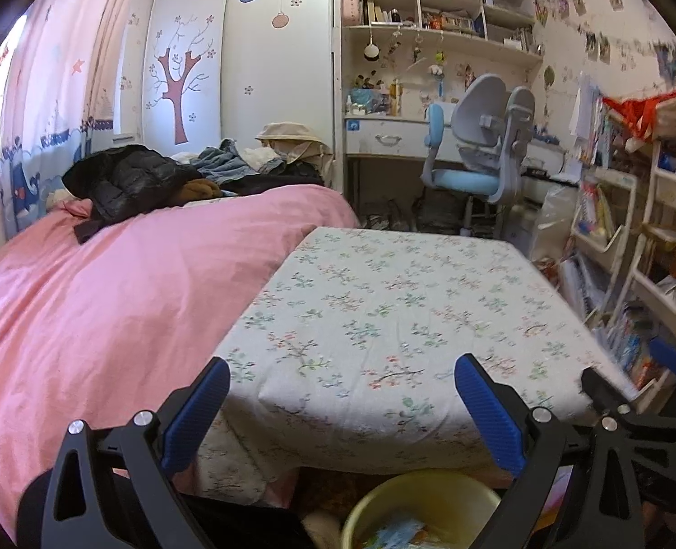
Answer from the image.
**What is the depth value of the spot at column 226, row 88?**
116.6 centimetres, roughly.

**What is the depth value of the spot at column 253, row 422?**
24.5 centimetres, roughly.

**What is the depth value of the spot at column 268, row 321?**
33.4 centimetres, roughly.

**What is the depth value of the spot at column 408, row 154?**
125.1 centimetres, roughly.

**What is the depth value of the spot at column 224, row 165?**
105.0 centimetres, roughly.

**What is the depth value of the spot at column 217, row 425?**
24.2 centimetres, roughly.

